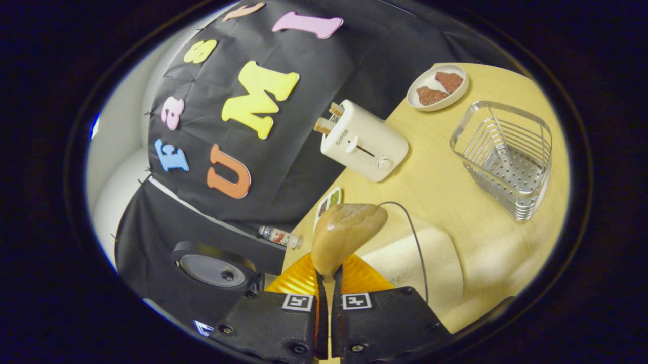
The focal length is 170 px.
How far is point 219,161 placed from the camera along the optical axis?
0.76m

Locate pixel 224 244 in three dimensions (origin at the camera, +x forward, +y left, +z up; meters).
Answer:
(0.851, 0.668, -0.444)

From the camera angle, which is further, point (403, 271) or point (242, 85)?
point (242, 85)

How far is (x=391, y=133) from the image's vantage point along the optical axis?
0.30 metres

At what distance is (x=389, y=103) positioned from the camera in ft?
1.69

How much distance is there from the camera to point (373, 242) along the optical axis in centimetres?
30.9

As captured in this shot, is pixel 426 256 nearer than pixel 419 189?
Yes

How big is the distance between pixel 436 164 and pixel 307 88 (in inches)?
21.36

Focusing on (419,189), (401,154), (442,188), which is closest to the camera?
(442,188)

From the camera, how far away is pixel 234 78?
500mm

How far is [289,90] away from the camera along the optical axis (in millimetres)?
533

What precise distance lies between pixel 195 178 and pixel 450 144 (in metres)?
1.23

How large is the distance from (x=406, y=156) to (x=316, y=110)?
1.352ft

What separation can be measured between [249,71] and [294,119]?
0.35 m

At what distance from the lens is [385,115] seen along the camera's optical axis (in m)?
0.55

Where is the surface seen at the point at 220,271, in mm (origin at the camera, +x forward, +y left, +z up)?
(328, 298, -279)

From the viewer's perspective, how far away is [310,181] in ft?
2.56

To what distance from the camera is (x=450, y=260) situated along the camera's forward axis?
0.14m

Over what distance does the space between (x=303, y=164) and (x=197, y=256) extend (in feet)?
1.96

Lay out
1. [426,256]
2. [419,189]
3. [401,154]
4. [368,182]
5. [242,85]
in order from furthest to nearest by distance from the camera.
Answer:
1. [242,85]
2. [368,182]
3. [401,154]
4. [419,189]
5. [426,256]

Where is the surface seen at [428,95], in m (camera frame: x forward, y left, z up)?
(0.303, -0.271, 0.271)

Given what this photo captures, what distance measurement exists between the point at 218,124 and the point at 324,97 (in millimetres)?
549

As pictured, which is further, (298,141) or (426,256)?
(298,141)
